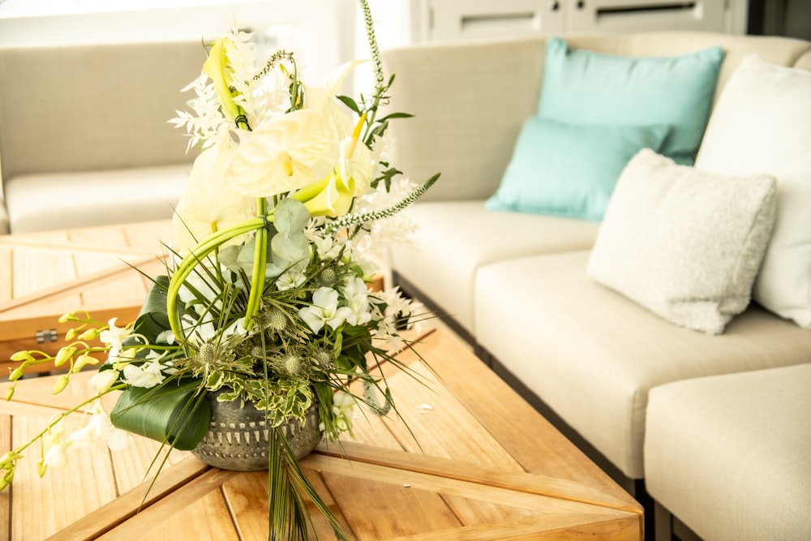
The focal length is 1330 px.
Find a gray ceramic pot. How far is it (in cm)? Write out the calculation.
Pixel: (250, 435)
Edge pixels: (203, 439), (319, 432)
Span in pixels = √((319 − 203)² + (439 − 432)²) = 116 px
Real span ≈ 19.8 cm
Distance = focal length × real span / span in pixels = 1330 × 19.8 / 116 = 227.0 cm
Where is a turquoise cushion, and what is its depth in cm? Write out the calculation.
Pixel: (569, 167)
Edge pixels: (487, 201), (668, 131)
Span in pixels = √((668 − 487)² + (201 − 131)²) = 194 px
Real span ≈ 54.9 cm
Distance = focal length × real span / span in pixels = 1330 × 54.9 / 194 = 376.4 cm
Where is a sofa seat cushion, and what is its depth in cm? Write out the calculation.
Pixel: (476, 247)
Edge pixels: (392, 267), (596, 223)
Span in pixels = √((596 − 392)² + (267 − 223)²) = 209 px
Real span ≈ 57.6 cm
Distance = focal length × real span / span in pixels = 1330 × 57.6 / 209 = 366.5 cm
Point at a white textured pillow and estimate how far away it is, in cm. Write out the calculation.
Pixel: (684, 240)
Edge pixels: (598, 234), (765, 246)
Span in pixels = √((765 − 598)² + (246 − 234)²) = 167 px
Real span ≈ 36.9 cm
Distance = focal length × real span / span in pixels = 1330 × 36.9 / 167 = 293.9 cm
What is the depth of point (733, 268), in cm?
288.1
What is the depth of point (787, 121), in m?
2.994
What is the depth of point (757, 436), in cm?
248.7
